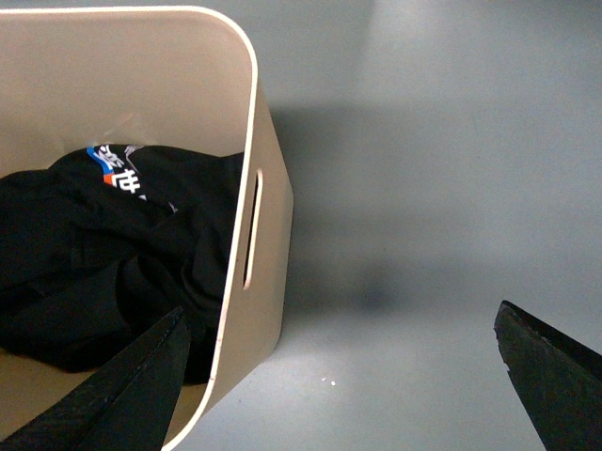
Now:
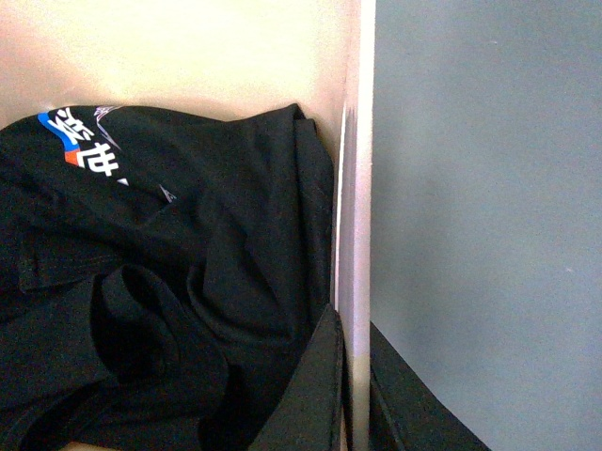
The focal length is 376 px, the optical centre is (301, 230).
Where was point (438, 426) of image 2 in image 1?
on the gripper
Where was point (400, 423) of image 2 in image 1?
on the gripper
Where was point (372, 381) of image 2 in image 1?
on the gripper
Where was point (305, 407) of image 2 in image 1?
on the gripper
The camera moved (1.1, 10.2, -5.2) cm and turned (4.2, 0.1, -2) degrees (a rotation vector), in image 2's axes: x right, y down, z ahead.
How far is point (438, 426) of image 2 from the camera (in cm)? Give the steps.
Match in image 1: it moves with the camera, so can't triangulate
Depth ≈ 6.2 cm
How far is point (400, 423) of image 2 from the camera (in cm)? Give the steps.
Match in image 1: it moves with the camera, so can't triangulate
Depth ≈ 6.3 cm
